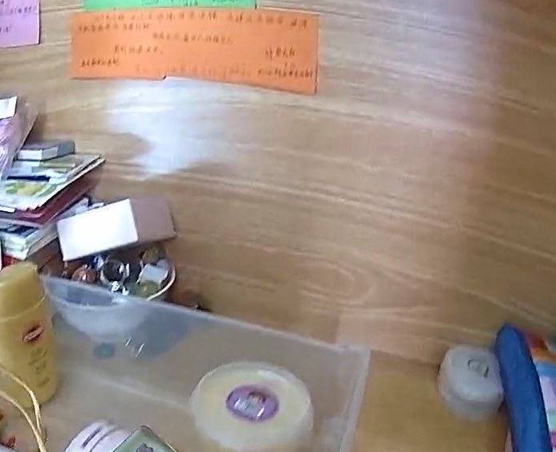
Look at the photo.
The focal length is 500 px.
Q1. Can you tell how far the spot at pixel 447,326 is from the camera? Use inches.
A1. 16.3

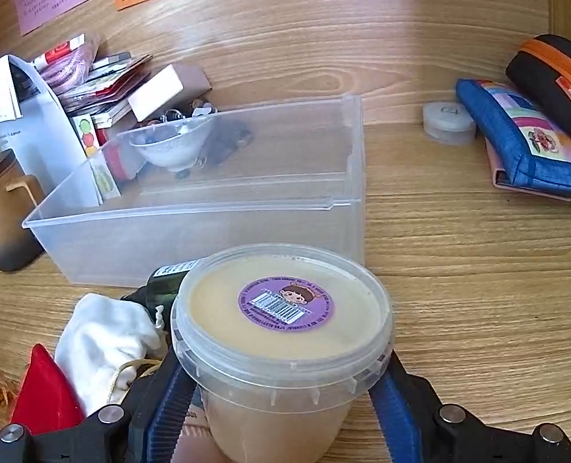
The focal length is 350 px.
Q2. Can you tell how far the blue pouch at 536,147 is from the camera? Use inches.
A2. 8.7

